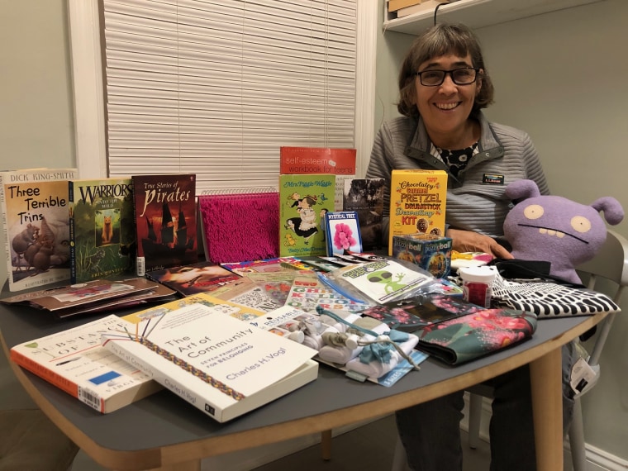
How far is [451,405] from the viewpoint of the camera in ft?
3.90

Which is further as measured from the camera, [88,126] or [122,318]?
[88,126]

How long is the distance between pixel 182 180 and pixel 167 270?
242 millimetres

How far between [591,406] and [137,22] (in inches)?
78.8

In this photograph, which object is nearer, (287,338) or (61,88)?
(287,338)

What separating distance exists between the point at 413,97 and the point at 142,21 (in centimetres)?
93

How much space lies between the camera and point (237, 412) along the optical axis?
0.57 meters

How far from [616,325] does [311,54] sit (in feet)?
4.78

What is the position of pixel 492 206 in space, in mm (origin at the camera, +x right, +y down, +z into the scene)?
(593, -95, 1585)

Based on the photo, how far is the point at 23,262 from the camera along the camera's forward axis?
105 cm

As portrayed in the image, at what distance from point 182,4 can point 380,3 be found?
87cm

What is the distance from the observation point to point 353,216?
1.47 meters

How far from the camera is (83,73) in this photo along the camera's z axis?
4.39ft

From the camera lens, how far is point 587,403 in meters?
1.75

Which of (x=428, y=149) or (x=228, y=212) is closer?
(x=228, y=212)

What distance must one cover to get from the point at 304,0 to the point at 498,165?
92 centimetres

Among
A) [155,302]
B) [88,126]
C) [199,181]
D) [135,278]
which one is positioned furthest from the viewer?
[199,181]

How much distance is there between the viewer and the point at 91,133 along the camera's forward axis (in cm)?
138

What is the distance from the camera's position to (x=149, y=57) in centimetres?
144

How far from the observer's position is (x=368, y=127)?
6.54ft

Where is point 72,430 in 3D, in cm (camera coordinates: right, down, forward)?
(-28, 23, 56)

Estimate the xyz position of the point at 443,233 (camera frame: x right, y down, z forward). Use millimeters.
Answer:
(377, -6, 1396)

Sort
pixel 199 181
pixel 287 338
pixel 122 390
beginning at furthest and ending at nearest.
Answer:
pixel 199 181 > pixel 287 338 > pixel 122 390
